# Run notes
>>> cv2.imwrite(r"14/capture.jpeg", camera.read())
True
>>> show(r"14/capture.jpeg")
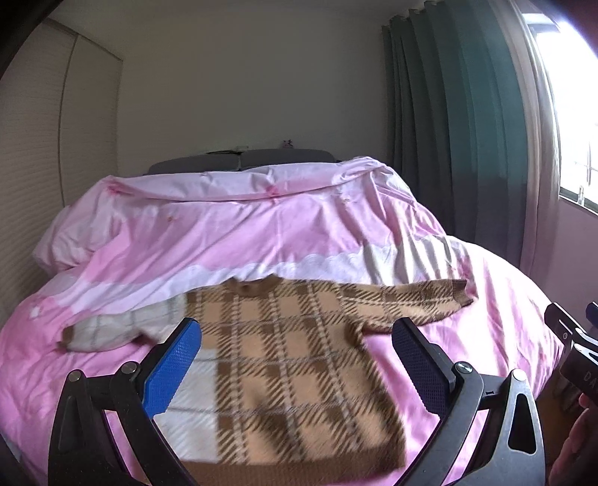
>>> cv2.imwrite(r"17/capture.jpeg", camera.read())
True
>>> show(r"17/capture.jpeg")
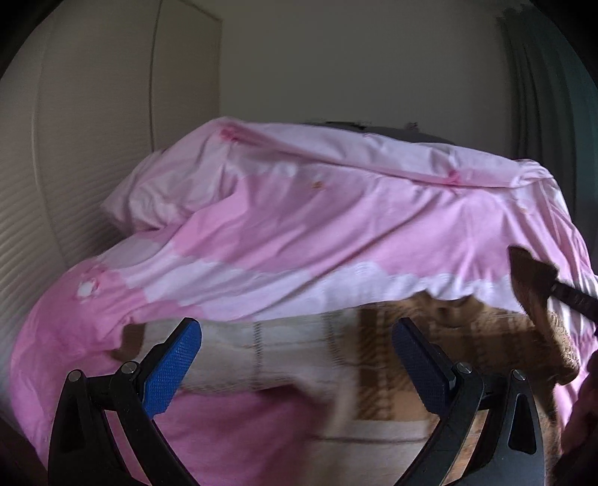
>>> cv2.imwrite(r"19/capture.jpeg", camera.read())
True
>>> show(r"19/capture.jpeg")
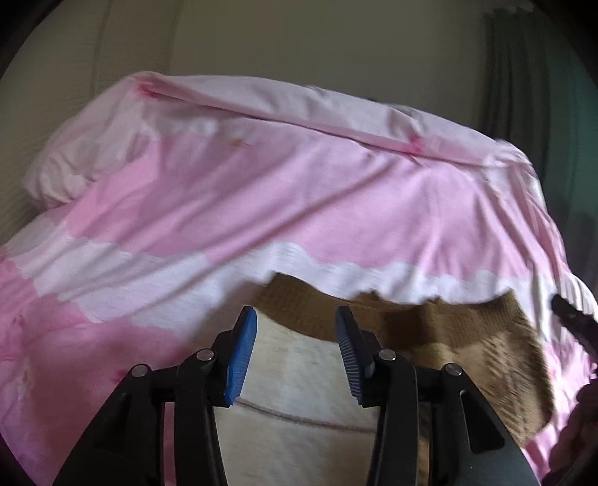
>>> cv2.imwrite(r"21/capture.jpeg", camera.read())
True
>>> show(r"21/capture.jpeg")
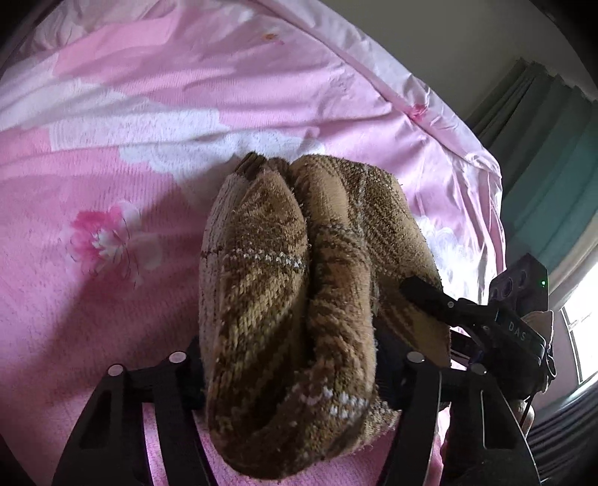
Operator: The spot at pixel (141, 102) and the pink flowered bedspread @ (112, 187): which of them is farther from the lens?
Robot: spot at pixel (141, 102)
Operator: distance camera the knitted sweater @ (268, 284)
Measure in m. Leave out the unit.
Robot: 0.082
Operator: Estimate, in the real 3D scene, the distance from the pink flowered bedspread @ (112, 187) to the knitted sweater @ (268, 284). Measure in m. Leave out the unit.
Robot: 0.141
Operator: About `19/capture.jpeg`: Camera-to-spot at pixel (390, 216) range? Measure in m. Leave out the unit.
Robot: 0.319
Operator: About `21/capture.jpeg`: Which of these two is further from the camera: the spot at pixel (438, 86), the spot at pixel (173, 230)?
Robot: spot at pixel (438, 86)
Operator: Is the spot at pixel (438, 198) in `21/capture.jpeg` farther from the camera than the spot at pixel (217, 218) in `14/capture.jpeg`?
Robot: nope
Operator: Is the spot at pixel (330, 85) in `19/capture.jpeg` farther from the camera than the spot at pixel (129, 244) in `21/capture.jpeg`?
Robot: yep
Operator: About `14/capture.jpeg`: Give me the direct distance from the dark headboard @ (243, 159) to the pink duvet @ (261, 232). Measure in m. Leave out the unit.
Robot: 1.474
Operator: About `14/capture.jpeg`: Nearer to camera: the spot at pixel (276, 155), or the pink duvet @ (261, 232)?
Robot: pink duvet @ (261, 232)
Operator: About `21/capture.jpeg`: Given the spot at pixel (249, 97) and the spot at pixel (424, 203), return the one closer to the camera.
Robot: spot at pixel (249, 97)
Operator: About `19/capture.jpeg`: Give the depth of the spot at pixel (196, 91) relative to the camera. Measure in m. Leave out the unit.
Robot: 0.338
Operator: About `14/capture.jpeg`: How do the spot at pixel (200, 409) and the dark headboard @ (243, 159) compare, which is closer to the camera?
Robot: spot at pixel (200, 409)
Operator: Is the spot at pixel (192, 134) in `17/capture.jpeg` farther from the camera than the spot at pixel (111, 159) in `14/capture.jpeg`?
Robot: nope
